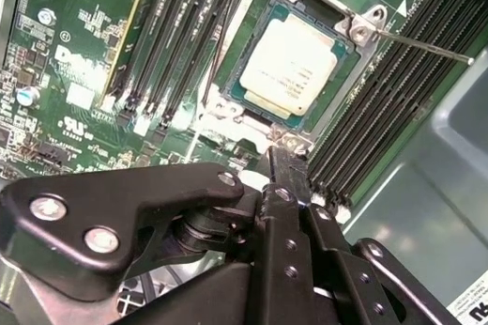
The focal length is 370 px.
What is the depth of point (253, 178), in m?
0.146
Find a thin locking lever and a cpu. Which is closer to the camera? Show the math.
Thin locking lever: pixel (423, 47), depth ~ 15.6 cm
Cpu: pixel (294, 65), depth ~ 19.7 cm
Comparison: 15.6 < 19.7
Closer: thin locking lever
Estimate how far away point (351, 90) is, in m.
0.213
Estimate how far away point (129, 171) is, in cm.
9.3
